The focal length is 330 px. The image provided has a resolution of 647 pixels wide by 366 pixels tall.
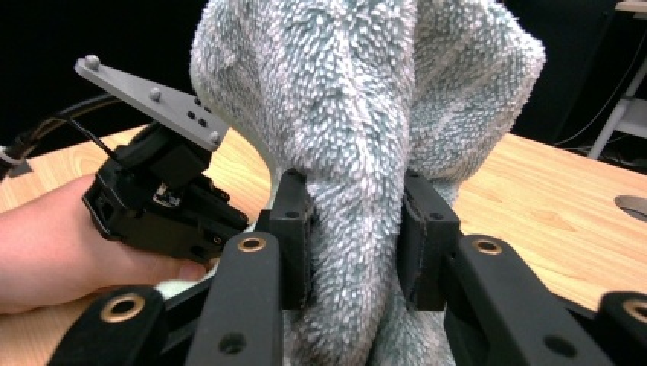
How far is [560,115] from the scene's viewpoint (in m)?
1.361

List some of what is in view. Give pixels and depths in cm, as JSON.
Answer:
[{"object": "fluffy pale blue-green terry cloth", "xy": [359, 115], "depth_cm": 8.0}]

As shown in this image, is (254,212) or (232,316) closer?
(232,316)

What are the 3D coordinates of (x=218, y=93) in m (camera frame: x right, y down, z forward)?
(-0.031, -0.026, 0.098)

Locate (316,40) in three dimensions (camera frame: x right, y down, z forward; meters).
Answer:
(-0.001, -0.034, 0.078)

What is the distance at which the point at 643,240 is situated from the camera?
30.1 cm

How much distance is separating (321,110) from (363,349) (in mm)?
61

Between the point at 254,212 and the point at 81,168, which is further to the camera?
the point at 81,168

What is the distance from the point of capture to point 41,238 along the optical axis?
0.193 m

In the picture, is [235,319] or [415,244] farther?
[415,244]

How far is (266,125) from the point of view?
0.095 metres

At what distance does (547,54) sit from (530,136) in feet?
1.177

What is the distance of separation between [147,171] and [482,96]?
0.588ft

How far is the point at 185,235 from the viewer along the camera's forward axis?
8.07 inches

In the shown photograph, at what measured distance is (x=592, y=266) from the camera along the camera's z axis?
274mm

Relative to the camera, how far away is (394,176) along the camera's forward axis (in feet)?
0.271

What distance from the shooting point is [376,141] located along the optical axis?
0.265 ft

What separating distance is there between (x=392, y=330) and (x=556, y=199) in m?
0.348
